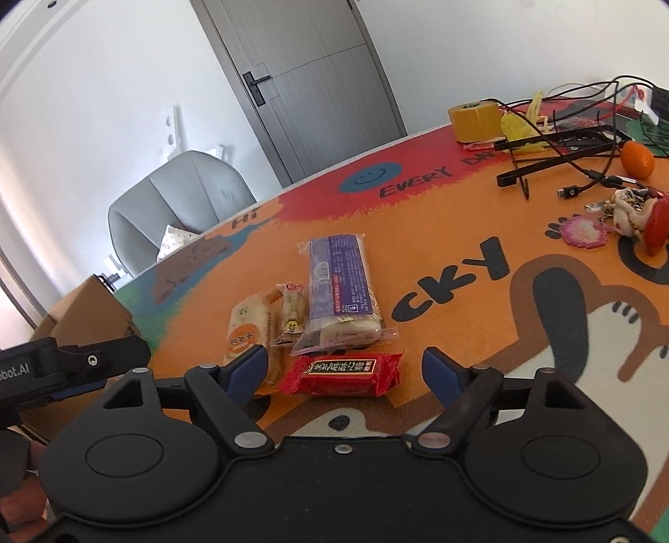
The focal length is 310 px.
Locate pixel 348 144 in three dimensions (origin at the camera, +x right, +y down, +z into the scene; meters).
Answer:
(0.033, -0.832, 1.867)

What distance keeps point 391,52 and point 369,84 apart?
31.7cm

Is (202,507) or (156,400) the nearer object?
(202,507)

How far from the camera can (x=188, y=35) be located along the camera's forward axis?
4.164 feet

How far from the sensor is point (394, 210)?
32.9 cm

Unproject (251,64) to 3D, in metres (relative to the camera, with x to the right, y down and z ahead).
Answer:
(-0.539, -1.242, 1.474)

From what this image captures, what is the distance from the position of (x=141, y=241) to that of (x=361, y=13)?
1.719m

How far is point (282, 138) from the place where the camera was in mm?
1760

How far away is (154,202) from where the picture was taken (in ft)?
2.805

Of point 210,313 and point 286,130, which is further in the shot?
point 286,130

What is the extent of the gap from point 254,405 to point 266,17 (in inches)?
78.73

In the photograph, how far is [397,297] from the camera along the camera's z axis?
0.226m

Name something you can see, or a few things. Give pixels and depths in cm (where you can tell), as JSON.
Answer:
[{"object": "tangerine", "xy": [638, 160]}, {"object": "small clear packet", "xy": [292, 313]}, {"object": "long purple pack", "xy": [340, 287], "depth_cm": 20.9}, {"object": "red packet", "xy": [340, 373], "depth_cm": 16.8}, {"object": "orange-labelled pack", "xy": [251, 330], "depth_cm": 21.6}, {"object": "cardboard box", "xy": [88, 313], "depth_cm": 24.9}]

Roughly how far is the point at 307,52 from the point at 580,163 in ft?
5.864

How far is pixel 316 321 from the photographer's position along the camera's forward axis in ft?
0.636

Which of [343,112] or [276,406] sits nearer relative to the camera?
[276,406]

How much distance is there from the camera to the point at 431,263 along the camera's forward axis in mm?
239

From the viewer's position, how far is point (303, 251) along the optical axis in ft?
0.941
